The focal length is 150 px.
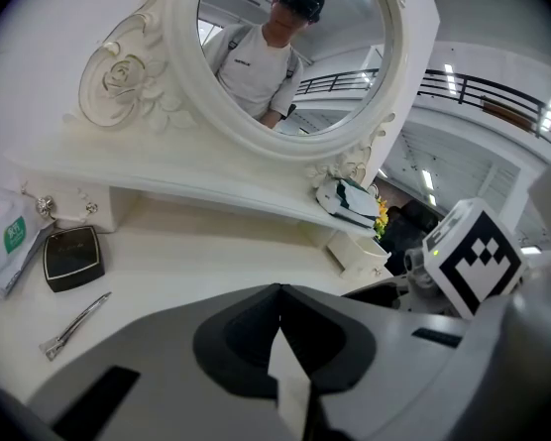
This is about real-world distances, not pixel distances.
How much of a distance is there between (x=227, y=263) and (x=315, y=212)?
0.173 m

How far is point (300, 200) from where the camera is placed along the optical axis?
296mm

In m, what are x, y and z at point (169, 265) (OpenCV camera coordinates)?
(-0.126, 0.054, 0.155)

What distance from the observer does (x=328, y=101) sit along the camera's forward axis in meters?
2.727

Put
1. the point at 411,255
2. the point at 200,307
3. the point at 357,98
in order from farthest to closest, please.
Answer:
the point at 357,98 > the point at 411,255 > the point at 200,307

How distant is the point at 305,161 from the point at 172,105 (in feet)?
0.845

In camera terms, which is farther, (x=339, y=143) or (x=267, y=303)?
(x=339, y=143)

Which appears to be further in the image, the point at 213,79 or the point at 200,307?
the point at 213,79

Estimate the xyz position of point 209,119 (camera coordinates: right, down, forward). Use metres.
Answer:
(-0.101, -0.152, 0.189)

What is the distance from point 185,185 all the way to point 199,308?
0.125 metres

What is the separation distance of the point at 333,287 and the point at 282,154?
268 millimetres

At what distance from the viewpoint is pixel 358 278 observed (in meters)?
0.286

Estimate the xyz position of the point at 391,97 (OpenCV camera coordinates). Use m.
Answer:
(0.306, -0.320, 0.259)

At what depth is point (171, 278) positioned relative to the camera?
144 mm

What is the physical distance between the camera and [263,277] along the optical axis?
0.693ft

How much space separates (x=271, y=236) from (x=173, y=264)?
0.189 meters

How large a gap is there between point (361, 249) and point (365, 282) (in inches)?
3.70

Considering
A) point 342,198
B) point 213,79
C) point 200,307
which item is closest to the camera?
point 200,307

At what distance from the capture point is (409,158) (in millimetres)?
2900

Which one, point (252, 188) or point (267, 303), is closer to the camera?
point (267, 303)

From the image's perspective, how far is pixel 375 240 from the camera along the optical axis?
397 mm

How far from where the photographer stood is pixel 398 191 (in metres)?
4.500

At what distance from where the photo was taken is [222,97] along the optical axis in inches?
6.90
